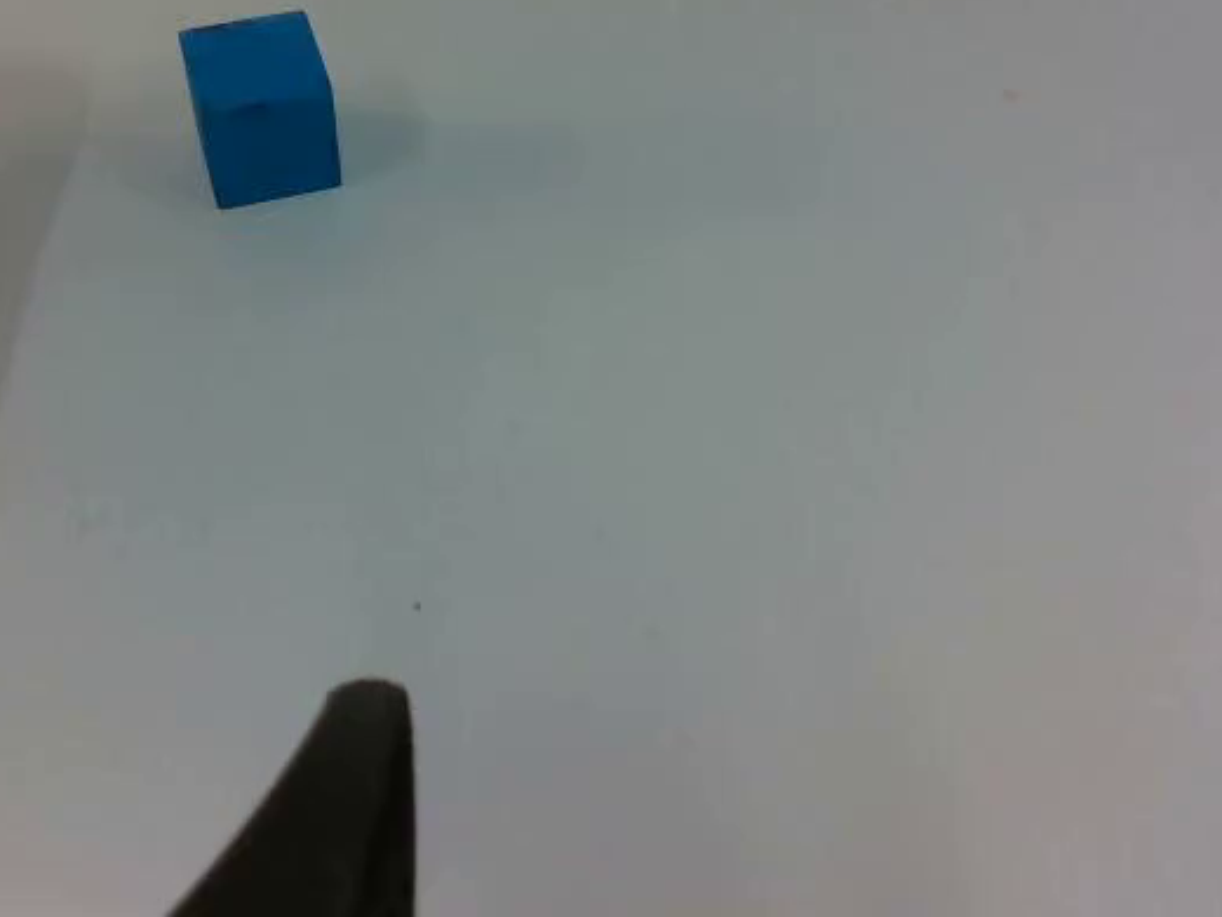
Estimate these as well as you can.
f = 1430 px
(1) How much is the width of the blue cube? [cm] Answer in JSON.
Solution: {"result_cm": 5.1}
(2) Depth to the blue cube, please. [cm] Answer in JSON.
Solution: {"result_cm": 53.0}
